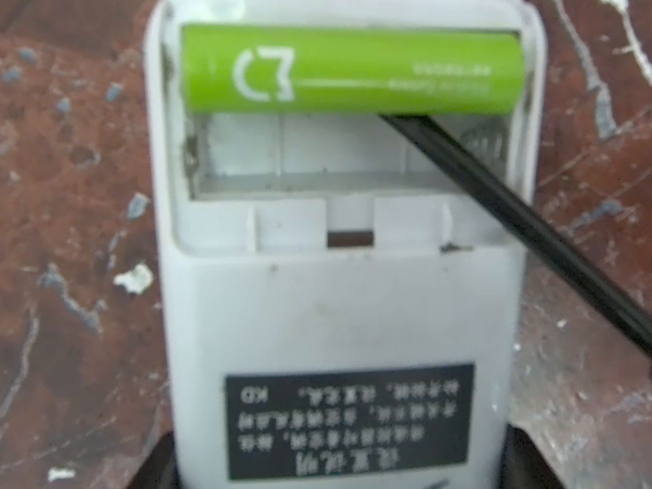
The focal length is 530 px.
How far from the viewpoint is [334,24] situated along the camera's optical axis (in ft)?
0.214

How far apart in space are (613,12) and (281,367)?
7.2 cm

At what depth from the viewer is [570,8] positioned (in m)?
0.078

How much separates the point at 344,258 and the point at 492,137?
2.6 cm

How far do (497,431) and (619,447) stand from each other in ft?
0.127

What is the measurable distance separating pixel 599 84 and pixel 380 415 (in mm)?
60

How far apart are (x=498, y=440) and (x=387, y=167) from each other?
0.147 ft

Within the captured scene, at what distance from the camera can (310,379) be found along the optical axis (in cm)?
8.0

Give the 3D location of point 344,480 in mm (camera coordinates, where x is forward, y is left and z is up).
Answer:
(86, -3, -33)

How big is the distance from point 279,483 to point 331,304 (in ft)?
0.093

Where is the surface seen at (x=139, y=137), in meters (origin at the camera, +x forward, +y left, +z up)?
(0.087, 0.030, 0.017)

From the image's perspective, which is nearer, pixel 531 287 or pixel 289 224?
pixel 289 224

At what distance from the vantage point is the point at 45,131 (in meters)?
0.087

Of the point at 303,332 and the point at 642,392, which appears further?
the point at 642,392

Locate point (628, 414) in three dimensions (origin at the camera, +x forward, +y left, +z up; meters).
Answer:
(0.105, -0.059, -0.030)

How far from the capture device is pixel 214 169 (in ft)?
0.246

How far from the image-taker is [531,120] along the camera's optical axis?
7.1 cm

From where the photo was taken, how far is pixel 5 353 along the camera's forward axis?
102mm

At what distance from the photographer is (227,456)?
0.084m

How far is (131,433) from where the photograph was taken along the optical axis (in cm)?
10.8

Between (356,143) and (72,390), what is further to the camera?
(72,390)
